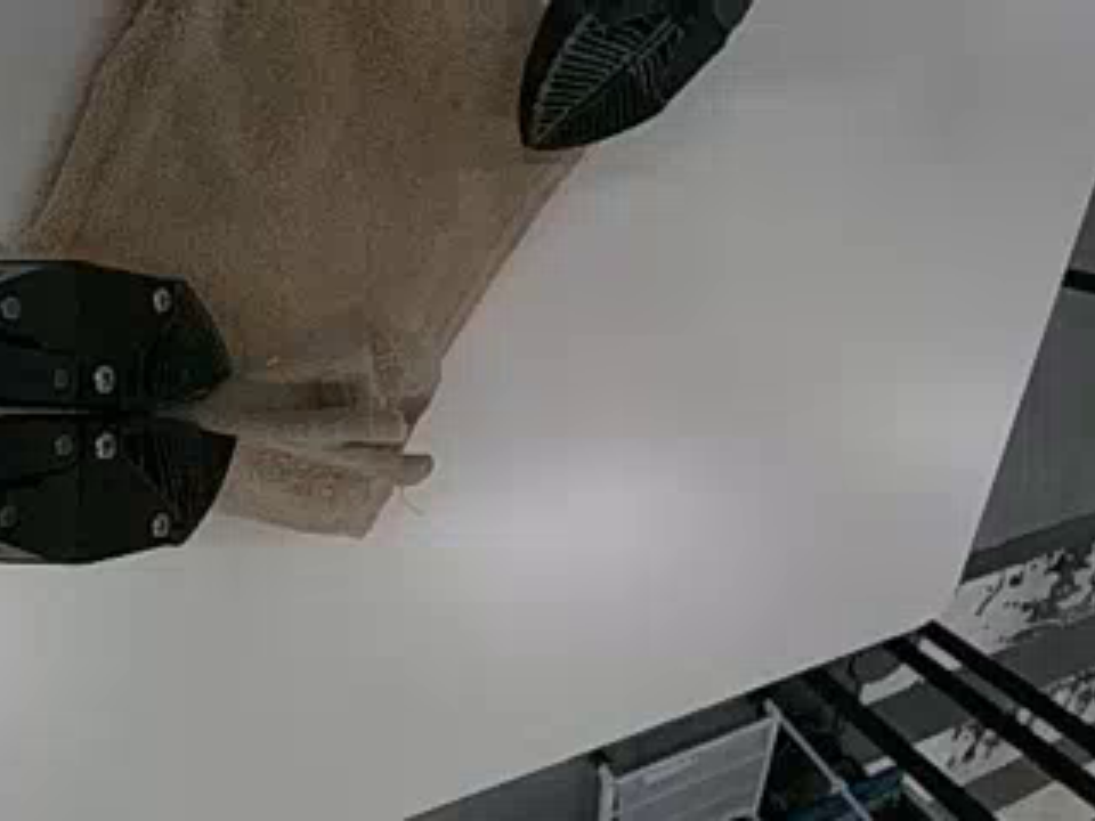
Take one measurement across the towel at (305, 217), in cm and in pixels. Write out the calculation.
Physical span ~ 17.0 cm
Endpoints: (79, 107), (475, 301)
Span in the image = sqrt((475 - 79)**2 + (301 - 107)**2) = 441 px
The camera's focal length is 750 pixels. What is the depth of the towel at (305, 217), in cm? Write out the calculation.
Distance = focal length * physical span / span in the image = 750 * 17.0 / 441 = 28.9 cm
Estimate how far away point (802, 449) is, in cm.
49.1
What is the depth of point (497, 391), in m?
0.38
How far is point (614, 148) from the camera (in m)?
0.35
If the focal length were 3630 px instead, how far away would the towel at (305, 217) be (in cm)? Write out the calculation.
Distance = focal length * physical span / span in the image = 3630 * 17.0 / 441 = 139.9 cm
